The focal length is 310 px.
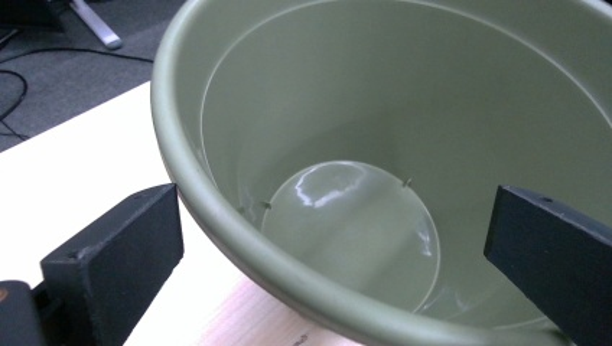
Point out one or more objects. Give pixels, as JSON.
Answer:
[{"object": "glossy floor", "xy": [354, 224]}]

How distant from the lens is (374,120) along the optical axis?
0.219 meters

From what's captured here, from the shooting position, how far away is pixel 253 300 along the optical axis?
0.258m

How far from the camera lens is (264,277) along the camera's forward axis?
0.078 meters

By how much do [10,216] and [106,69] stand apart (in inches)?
52.27

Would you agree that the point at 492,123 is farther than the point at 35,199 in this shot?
No

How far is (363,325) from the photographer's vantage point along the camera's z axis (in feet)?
0.233

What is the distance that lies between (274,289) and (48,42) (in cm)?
191.0

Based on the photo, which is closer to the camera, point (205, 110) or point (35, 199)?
point (205, 110)

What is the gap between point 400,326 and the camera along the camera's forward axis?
7.0cm

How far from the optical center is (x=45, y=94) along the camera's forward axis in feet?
4.147

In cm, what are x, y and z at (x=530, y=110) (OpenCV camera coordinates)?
(13.0, -3.7, 18.0)

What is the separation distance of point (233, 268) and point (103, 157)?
0.187 m

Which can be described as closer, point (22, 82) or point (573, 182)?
point (573, 182)

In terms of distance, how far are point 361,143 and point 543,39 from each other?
118mm

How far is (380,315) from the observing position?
0.072 metres

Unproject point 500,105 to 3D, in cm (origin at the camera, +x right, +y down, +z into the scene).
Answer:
(11.8, -4.1, 19.0)

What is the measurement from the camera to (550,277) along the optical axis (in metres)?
0.070
